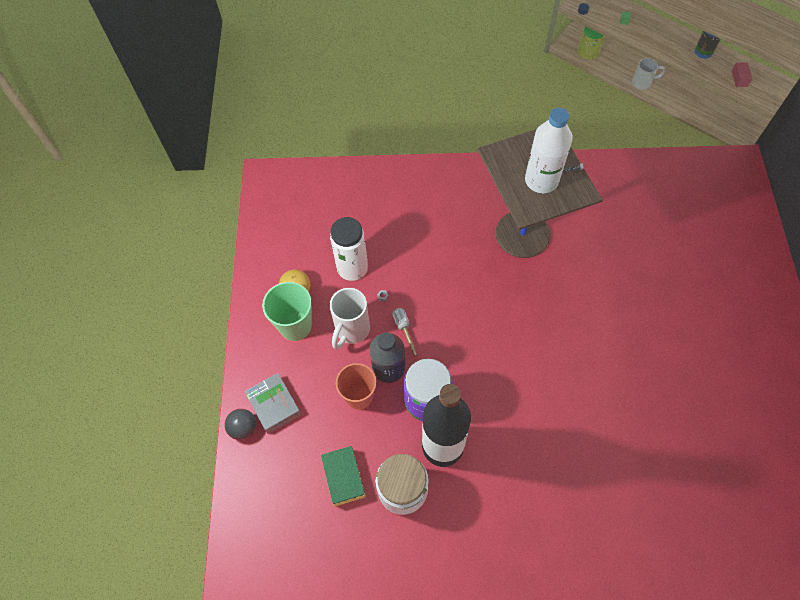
(1) What is the distance between the camera and the screwdriver seen at (403, 325)? No need to be exact.
Solution: 1.4 m
(2) What is the distance between the camera and the bottle seen at (549, 152)? No need to be exact.
Solution: 1.2 m
(3) What is the distance between the camera and pixel (515, 152)? No need to be exact.
Solution: 1.3 m
(4) What is the distance between the camera and pixel (112, 97)? No need to be exact.
Solution: 2.6 m
(5) What is the distance between the camera and pixel (129, 403)? No need to be exact.
Solution: 2.1 m
(6) What is the distance between the camera and pixel (554, 168)? No need to be exact.
Solution: 1.2 m
(7) Estimate the distance from the camera to pixel (335, 232). No need to be exact.
Solution: 1.3 m
